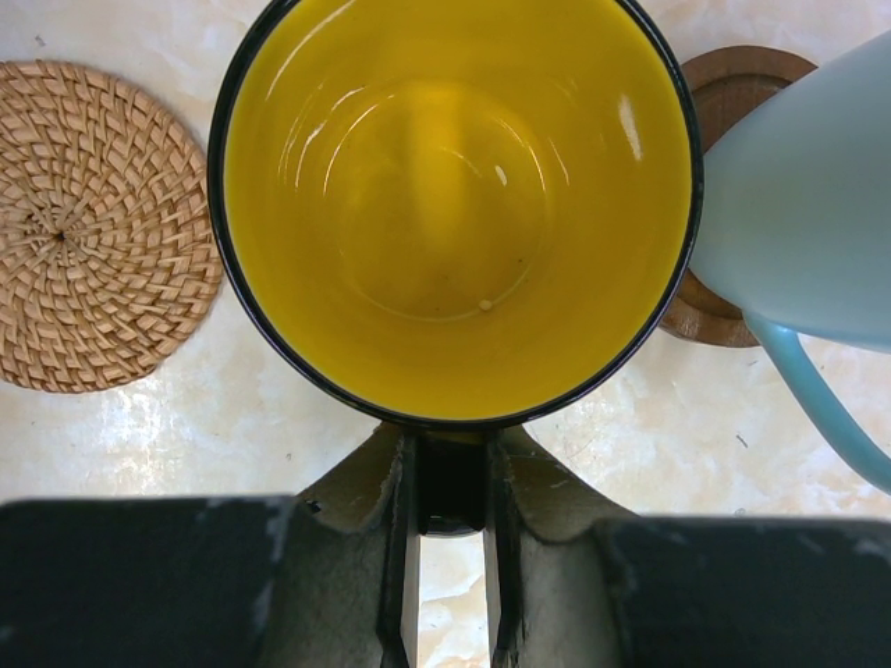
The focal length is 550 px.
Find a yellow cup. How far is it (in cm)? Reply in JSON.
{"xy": [455, 184], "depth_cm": 14.6}
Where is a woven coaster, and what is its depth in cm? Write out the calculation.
Location: (109, 260)
Edges: (110, 77), (110, 386)
Apparent span = 386 - 77 = 309 px
True span ≈ 10.2 cm
Depth = focal length · true span / apparent span = 550 · 10.2 / 309 = 18.2 cm
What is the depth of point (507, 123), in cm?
13.7
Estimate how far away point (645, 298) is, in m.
0.104
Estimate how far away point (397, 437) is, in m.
0.107
